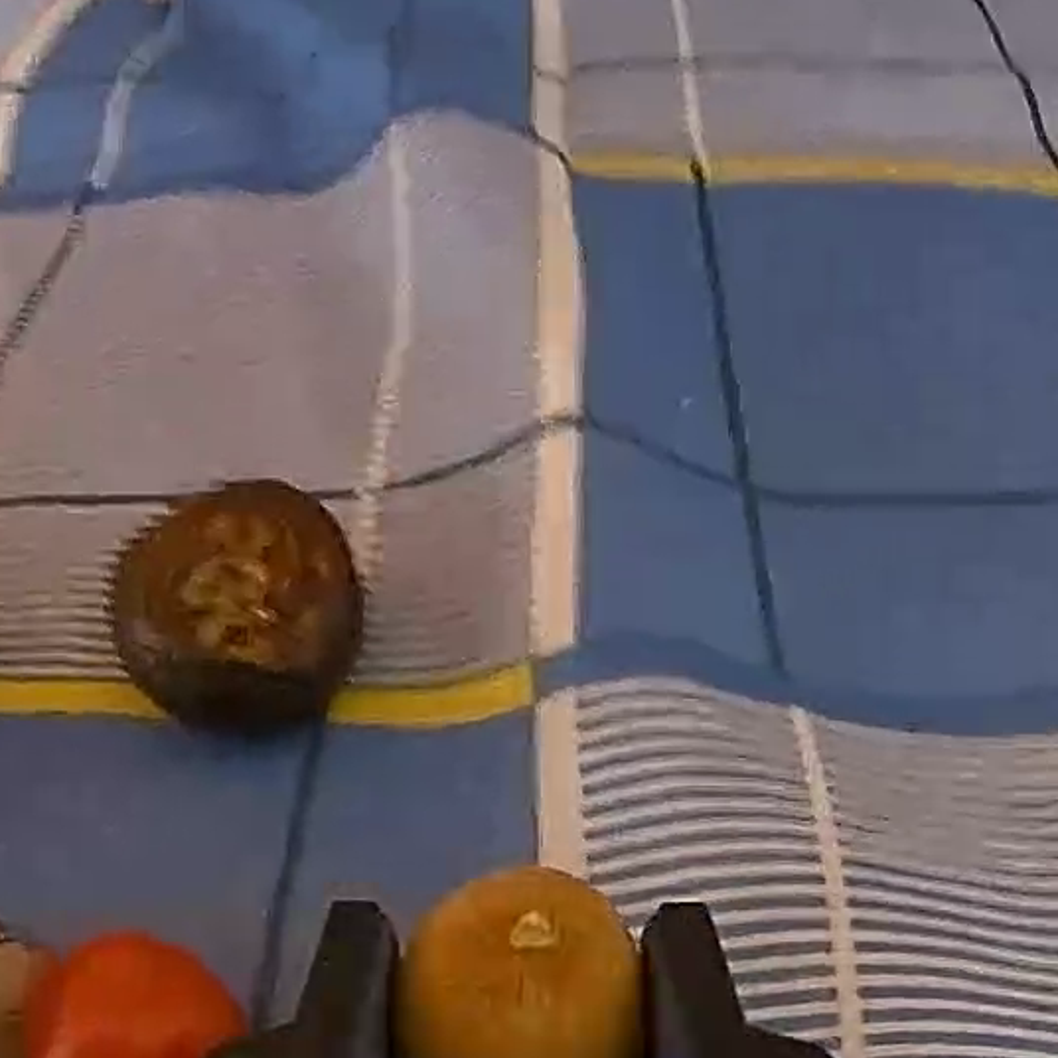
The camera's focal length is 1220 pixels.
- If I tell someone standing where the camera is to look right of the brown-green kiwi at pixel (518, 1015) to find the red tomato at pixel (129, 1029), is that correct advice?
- No
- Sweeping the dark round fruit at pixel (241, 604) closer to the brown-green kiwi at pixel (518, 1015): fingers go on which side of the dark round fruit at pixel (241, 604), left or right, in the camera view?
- Left
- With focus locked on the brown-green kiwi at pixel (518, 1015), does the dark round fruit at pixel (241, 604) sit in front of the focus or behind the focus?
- Behind the focus
